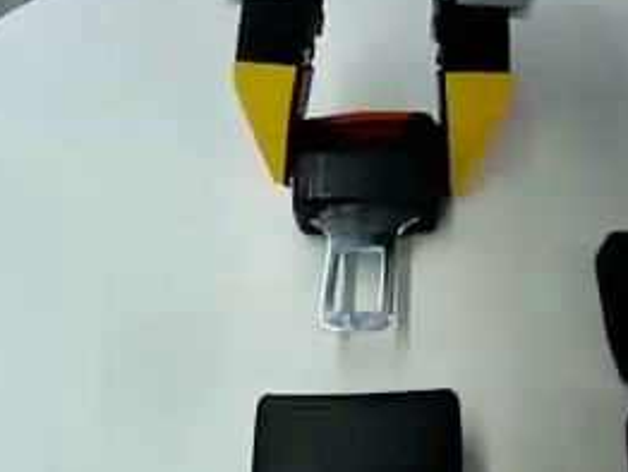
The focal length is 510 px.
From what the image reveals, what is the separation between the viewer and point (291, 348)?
16.0 centimetres

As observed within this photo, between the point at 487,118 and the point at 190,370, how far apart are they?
128 mm

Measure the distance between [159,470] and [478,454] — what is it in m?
0.099

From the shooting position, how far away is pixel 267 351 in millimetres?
161

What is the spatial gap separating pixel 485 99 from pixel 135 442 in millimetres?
159

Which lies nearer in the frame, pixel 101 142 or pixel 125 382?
pixel 125 382

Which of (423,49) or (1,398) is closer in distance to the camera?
(1,398)

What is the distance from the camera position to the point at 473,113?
0.510ft

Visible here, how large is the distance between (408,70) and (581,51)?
0.096m

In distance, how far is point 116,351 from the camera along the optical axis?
0.175m

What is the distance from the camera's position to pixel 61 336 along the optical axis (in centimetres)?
18.6

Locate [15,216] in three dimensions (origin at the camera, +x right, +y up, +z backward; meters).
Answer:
(-0.161, 0.021, -0.245)

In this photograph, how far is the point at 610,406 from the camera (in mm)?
127

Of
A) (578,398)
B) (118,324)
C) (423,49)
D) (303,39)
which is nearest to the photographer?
(578,398)

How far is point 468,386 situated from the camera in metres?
0.140

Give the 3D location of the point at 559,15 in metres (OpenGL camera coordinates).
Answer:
(0.138, 0.143, -0.262)

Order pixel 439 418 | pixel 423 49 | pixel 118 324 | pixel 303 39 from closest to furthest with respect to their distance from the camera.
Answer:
pixel 439 418, pixel 303 39, pixel 118 324, pixel 423 49

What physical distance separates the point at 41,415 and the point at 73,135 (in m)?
0.172

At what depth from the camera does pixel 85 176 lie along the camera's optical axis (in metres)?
0.245

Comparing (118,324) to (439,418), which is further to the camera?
(118,324)

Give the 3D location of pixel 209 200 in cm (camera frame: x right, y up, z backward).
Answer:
(-4.3, 1.6, -21.0)

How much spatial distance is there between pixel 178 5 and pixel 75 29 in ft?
0.394

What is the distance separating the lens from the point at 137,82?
29.2cm
